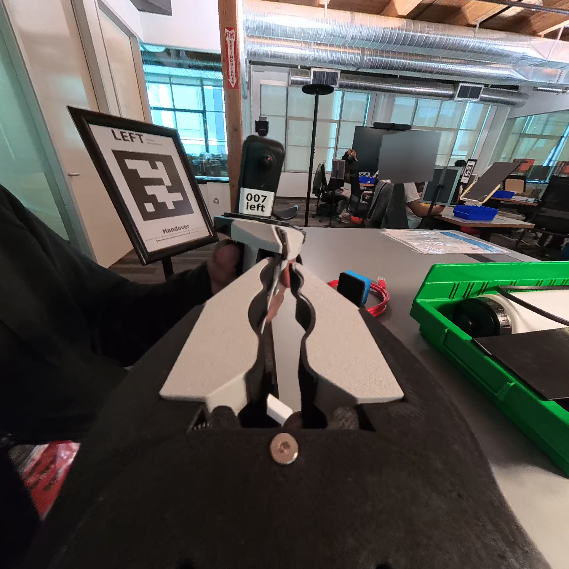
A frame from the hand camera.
From the camera, how far is the spot at [478, 202]? Answer in a sentence.
=> The distance from the camera to the spot at [478, 202] is 2.50 meters.
From the camera, how far is the spot at [511, 194]? Answer in a sentence.
=> The distance from the camera to the spot at [511, 194] is 3.99 meters.
From the camera, how far is the spot at [75, 159]? Answer in a sentence.
=> The distance from the camera to the spot at [75, 159] is 2.02 meters.
From the camera, how far is the spot at [259, 408]? Answer in a sentence.
=> The distance from the camera to the spot at [259, 408] is 0.23 meters.
From the camera, how far is the spot at [138, 75]? Answer in a sentence.
=> The distance from the camera to the spot at [138, 75] is 3.19 meters.
From the camera, how far is the spot at [383, 209]? Answer in a sentence.
=> The distance from the camera to the spot at [383, 209] is 2.34 meters.
